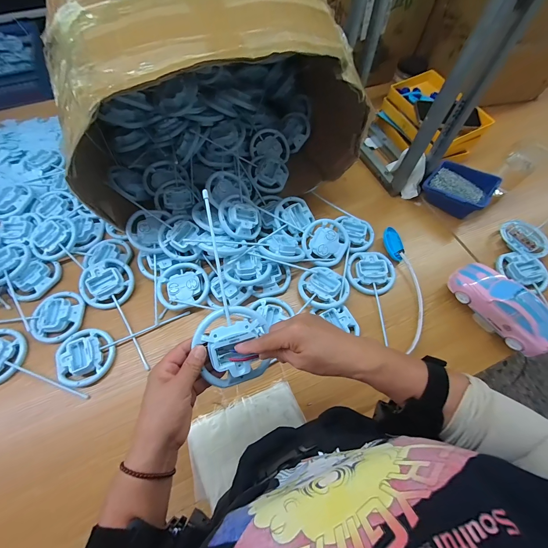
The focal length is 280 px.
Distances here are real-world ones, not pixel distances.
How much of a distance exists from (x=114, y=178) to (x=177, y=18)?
0.360 m

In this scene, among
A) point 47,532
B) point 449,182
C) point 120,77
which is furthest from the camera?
point 449,182

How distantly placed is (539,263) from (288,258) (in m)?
0.520

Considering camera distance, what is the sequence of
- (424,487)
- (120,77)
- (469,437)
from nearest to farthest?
(424,487), (469,437), (120,77)

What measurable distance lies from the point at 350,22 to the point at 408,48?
0.902ft

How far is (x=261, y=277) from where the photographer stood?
56.1cm

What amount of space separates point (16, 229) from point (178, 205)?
39.1cm

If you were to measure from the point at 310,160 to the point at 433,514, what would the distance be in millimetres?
722

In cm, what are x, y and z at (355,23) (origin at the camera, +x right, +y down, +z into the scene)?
(18.5, -57.3, 63.1)

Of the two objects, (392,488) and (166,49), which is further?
(166,49)

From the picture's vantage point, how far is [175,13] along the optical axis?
397 millimetres

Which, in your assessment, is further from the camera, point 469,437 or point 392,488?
point 469,437

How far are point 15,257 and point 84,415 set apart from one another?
0.377m

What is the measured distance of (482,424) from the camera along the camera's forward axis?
0.279 m

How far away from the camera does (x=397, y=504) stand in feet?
0.525

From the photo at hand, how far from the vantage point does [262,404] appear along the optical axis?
0.497 m

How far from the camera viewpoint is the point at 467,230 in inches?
25.65

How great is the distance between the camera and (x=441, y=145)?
60.3 centimetres

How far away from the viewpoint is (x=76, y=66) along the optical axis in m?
0.385

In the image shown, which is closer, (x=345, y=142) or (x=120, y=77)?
(x=120, y=77)

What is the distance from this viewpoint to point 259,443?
0.369m

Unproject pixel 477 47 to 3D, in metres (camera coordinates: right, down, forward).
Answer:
(0.309, -0.344, 0.420)

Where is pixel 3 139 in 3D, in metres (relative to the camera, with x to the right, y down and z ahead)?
(-0.775, -0.384, 0.788)
